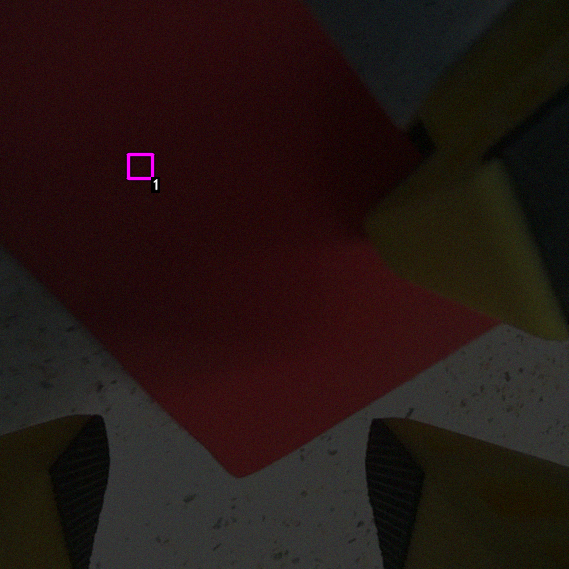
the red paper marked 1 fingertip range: 7.1 cm.
